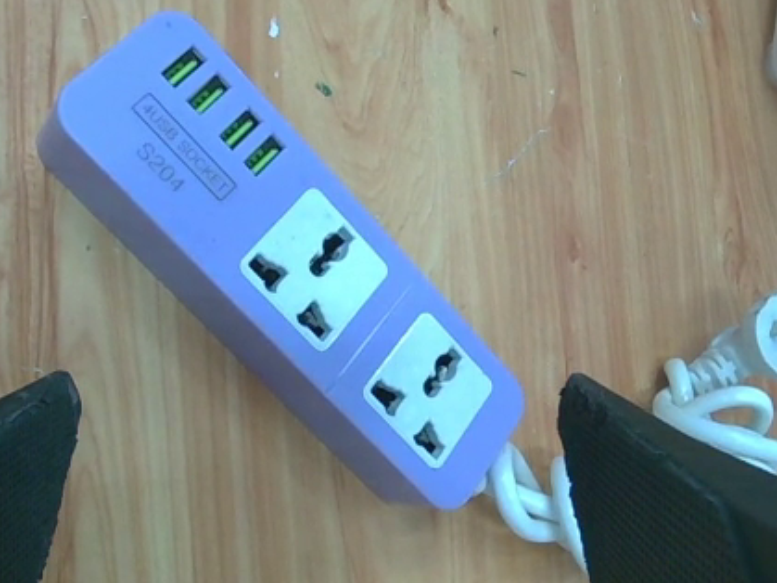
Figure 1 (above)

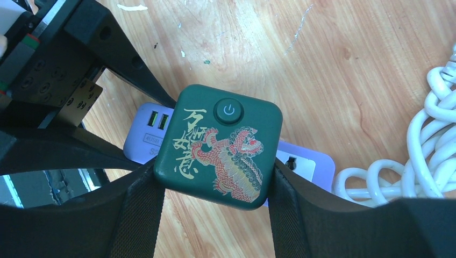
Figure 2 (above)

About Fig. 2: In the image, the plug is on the left.
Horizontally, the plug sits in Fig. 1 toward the left.
